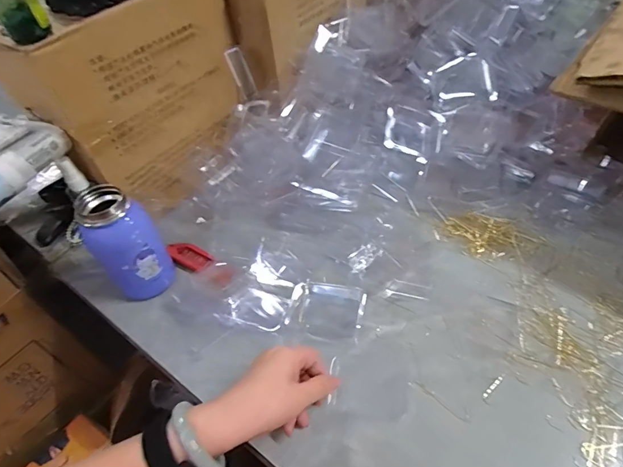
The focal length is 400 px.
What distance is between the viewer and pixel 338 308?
1.578 feet

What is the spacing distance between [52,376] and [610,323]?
0.816 meters

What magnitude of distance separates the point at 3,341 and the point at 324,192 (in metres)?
0.511

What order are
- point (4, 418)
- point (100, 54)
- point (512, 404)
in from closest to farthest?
point (512, 404)
point (100, 54)
point (4, 418)

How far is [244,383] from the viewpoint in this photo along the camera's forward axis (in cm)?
35.6

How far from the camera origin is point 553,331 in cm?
43.9

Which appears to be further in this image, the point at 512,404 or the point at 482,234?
the point at 482,234

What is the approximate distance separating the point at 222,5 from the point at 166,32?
4.03 inches

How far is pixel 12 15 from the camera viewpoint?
43.4cm

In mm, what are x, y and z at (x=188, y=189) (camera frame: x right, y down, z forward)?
(-195, -69, 655)

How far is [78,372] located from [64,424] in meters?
0.111

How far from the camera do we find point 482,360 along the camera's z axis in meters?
0.425

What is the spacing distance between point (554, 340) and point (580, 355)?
0.027 meters

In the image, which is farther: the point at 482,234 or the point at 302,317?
the point at 482,234

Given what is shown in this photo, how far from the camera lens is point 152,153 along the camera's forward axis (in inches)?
23.33

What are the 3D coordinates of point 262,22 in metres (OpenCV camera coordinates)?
(-0.069, -0.303, 0.597)

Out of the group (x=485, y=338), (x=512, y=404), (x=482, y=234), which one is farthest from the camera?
(x=482, y=234)

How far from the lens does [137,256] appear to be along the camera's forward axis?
474mm

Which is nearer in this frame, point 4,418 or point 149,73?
point 149,73

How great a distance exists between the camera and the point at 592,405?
38.0 centimetres

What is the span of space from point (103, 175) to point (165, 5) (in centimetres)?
23.0

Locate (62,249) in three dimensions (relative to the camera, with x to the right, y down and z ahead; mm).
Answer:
(-375, 27, 618)

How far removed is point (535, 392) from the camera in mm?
393
